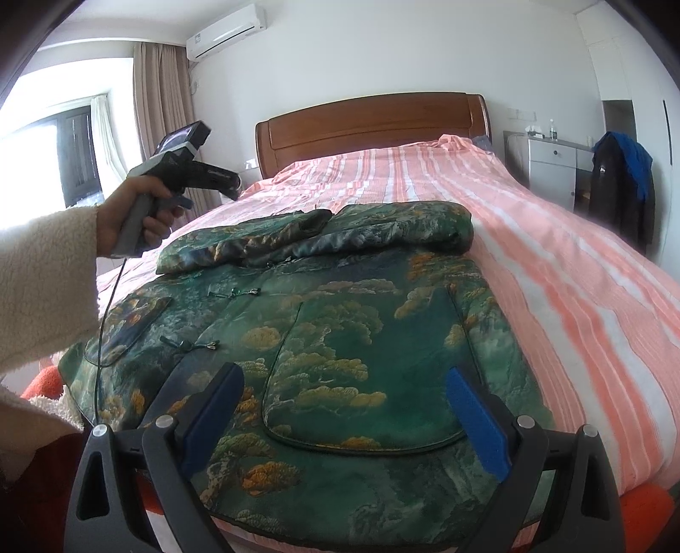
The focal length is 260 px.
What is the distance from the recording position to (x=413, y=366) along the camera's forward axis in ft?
0.506

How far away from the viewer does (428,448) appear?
0.109 meters

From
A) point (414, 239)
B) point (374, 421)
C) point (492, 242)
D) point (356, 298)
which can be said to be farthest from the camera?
point (492, 242)

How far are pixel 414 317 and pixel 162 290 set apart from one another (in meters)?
0.361

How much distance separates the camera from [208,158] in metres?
2.089

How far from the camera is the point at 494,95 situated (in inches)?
49.65

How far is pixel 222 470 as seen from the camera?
0.361ft

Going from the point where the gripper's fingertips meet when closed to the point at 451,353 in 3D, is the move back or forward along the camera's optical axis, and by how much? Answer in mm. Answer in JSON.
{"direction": "forward", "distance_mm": 24}

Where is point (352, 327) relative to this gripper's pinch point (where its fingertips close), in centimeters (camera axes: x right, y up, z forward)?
(0.6, 0.9, 6.6)

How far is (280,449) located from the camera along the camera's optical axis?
0.121 metres

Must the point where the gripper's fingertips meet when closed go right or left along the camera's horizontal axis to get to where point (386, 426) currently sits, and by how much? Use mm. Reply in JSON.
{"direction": "right", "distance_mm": 22}

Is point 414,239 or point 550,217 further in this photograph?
point 550,217

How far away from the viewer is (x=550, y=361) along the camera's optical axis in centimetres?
15.6

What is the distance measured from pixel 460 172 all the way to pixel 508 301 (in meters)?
1.186

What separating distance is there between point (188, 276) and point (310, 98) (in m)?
1.969

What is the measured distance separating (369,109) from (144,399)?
1.972 metres

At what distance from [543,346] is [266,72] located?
8.238 feet

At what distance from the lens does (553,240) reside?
0.332 metres

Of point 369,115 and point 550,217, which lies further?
point 369,115

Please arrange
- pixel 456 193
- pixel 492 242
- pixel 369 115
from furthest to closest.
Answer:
pixel 369 115, pixel 456 193, pixel 492 242

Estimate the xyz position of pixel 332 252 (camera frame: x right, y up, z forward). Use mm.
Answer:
(-13, 49, 327)

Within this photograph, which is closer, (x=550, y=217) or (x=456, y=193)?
(x=550, y=217)

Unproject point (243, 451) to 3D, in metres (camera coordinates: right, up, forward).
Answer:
(-0.057, -0.091, 0.122)

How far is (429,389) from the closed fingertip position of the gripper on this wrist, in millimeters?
54

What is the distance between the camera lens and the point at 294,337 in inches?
7.73

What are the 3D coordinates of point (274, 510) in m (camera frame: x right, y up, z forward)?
(-0.033, -0.106, 0.090)

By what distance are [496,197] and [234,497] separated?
2.618 ft
